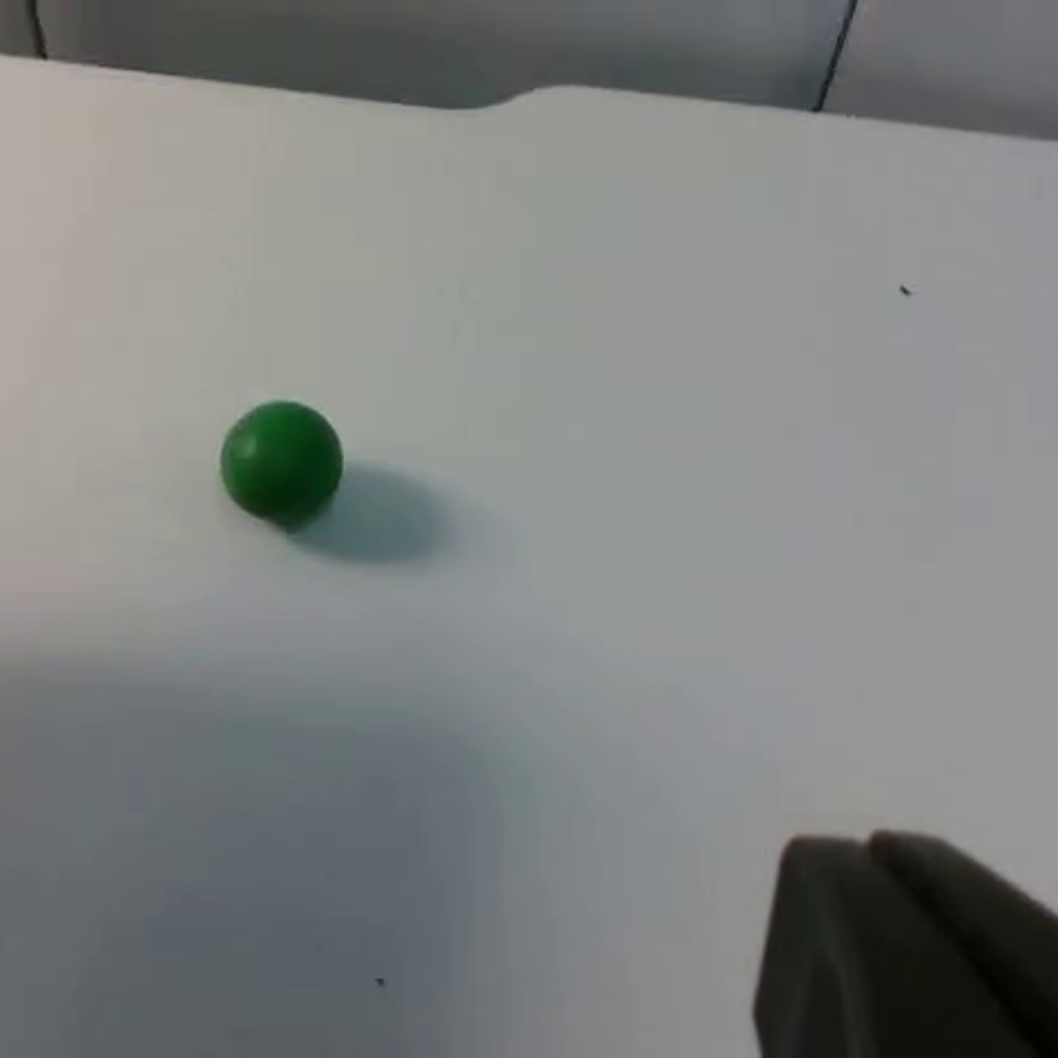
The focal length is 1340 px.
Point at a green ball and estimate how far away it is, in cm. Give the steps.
Pixel: (281, 457)
Opposite edges: (224, 439), (338, 483)
Size in pixels = sqrt((338 - 224)^2 + (483 - 439)^2) = 122 px
True size ≈ 4.3 cm
Distance = focal length * true size / size in pixels = 1340 * 4.3 / 122 = 47.2 cm
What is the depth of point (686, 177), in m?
0.608
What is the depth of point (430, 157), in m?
0.618
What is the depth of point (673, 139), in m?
0.624
